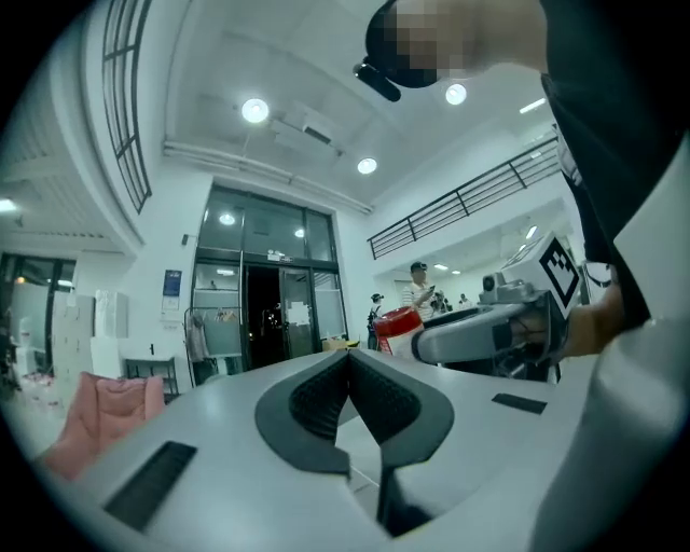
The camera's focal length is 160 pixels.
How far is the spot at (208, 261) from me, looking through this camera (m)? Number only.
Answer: 2.8
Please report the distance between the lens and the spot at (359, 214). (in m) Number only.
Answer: 6.0
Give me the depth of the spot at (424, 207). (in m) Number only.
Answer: 4.2
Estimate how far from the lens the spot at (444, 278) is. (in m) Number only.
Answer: 7.1
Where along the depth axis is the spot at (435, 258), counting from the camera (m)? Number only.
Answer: 4.5
